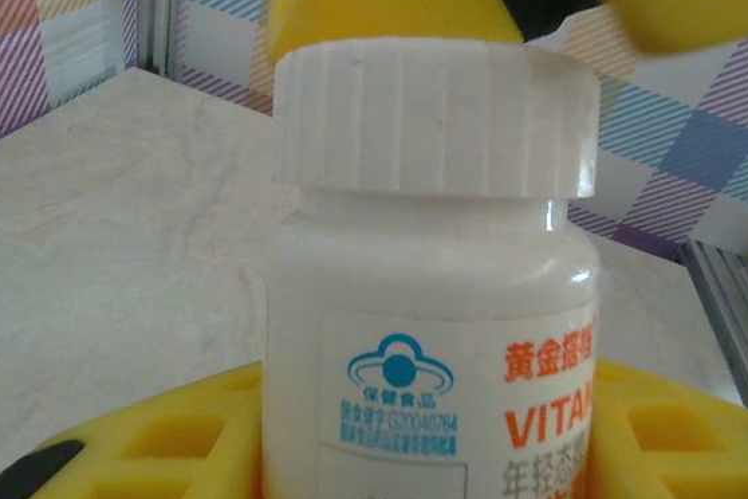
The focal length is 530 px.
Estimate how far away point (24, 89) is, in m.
0.484
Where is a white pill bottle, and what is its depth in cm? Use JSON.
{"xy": [430, 325], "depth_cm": 4.8}
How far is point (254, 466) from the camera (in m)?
0.061
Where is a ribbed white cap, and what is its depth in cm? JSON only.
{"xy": [440, 117], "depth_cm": 4.8}
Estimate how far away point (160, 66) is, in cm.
65.9
